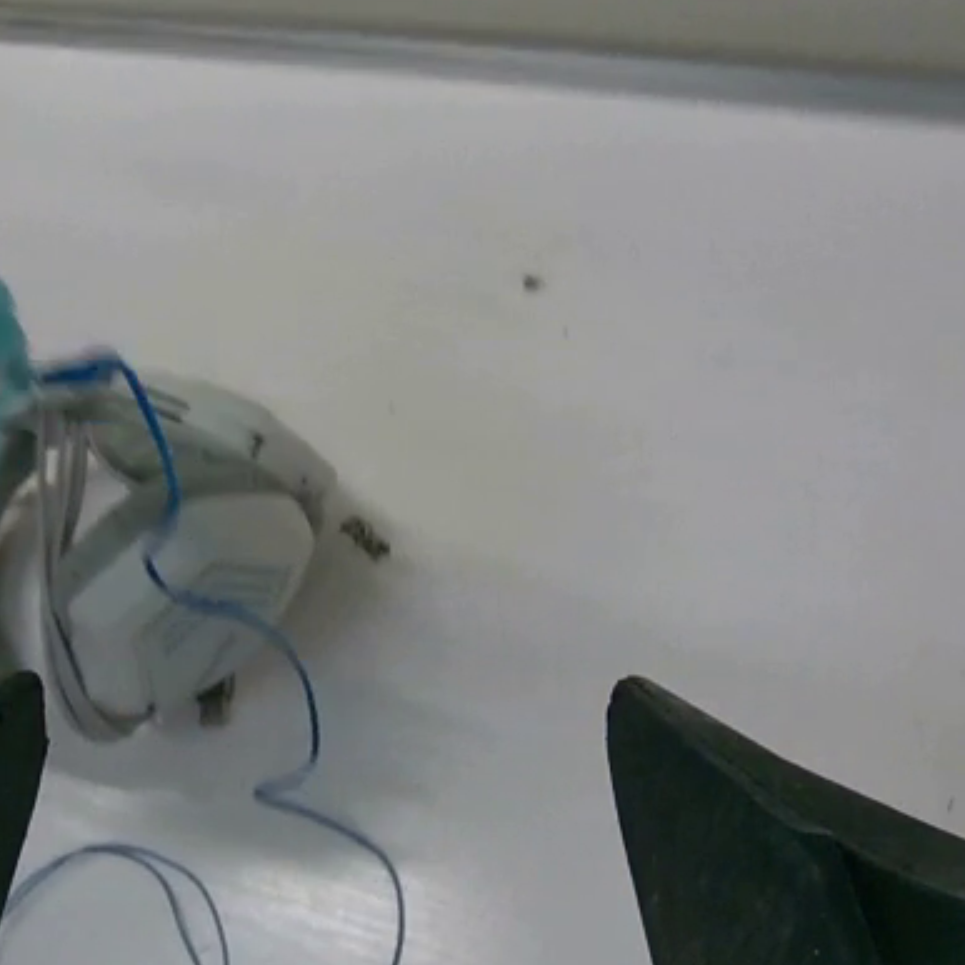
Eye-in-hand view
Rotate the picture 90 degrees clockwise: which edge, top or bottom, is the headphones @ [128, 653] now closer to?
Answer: top
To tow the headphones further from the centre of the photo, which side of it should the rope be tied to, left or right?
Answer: left
